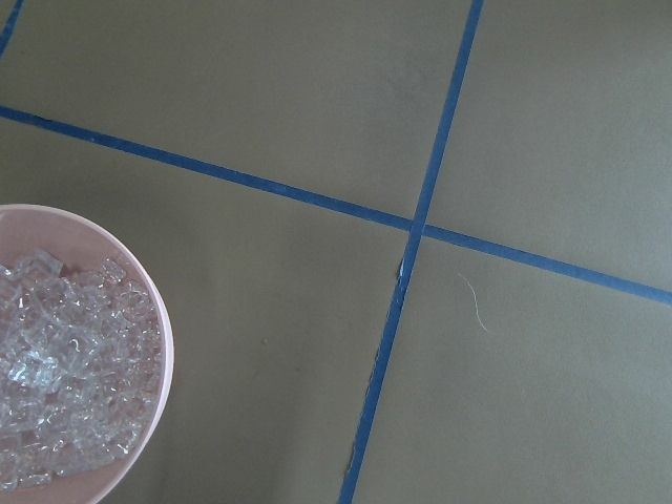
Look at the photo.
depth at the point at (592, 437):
38 centimeters
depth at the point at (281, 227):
41 centimeters
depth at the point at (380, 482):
37 centimeters
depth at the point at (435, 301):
40 centimeters
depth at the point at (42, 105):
42 centimeters
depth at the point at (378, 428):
38 centimeters
